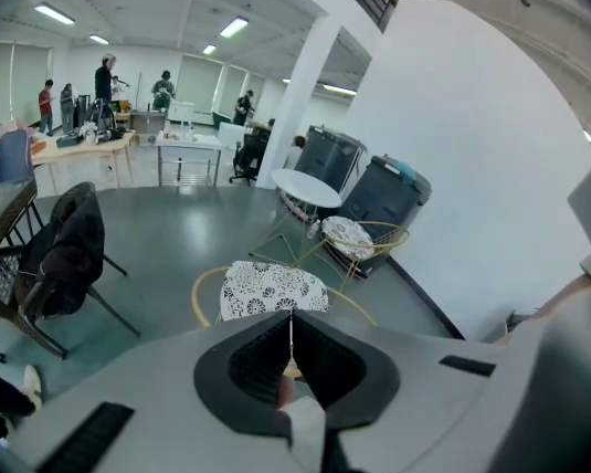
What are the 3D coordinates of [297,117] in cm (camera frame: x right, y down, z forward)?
(3.2, -150.1, 182.0)

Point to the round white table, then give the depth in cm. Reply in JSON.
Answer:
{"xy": [307, 187], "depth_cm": 106.2}

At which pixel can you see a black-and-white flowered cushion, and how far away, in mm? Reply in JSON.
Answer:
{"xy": [271, 290], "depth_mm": 640}

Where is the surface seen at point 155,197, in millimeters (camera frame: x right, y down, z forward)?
(-1430, -382, 1371)

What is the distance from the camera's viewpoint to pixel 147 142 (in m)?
2.86

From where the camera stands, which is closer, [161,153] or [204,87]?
[161,153]

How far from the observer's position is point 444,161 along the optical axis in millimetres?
1372

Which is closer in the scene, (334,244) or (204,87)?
(334,244)

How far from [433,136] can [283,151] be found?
1875mm

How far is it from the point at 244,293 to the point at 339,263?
1.28 m

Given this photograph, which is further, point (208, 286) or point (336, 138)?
point (336, 138)

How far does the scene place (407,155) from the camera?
165.3 cm

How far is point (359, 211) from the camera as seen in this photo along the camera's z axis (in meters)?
1.48

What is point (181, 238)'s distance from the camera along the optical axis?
1.18 m

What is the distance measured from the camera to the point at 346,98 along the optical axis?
147.82 inches

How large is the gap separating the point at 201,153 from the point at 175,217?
33.11 inches

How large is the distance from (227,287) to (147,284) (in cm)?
74.5

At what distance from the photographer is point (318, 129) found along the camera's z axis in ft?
5.16

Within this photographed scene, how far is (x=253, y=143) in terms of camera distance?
219.8 cm
